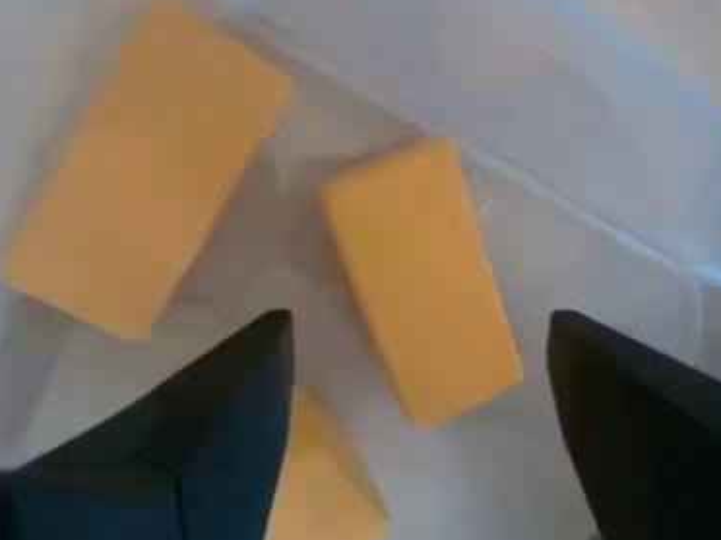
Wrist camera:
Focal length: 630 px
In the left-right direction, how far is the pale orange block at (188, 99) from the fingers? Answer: 4.1 cm to the left, roughly.
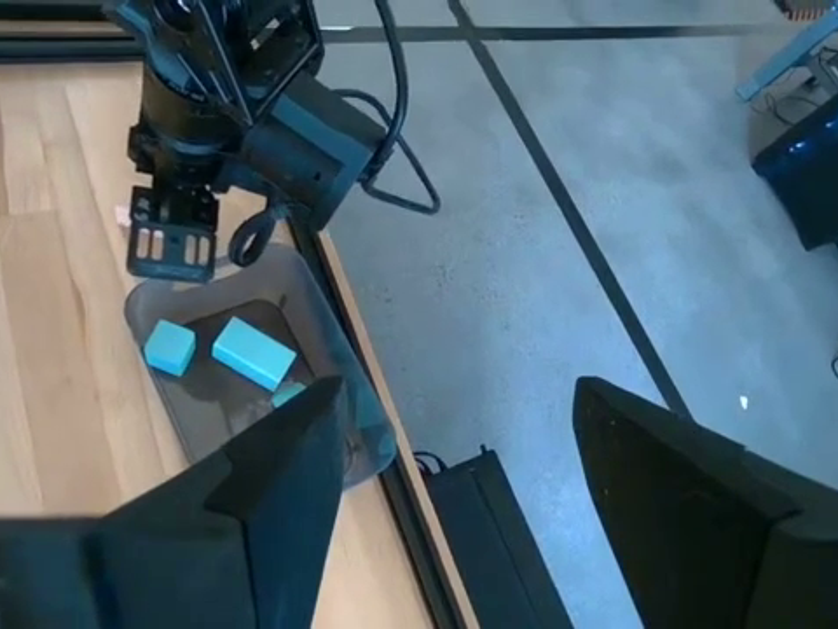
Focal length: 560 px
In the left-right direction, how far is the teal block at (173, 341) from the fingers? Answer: 19.0 cm to the left, roughly.
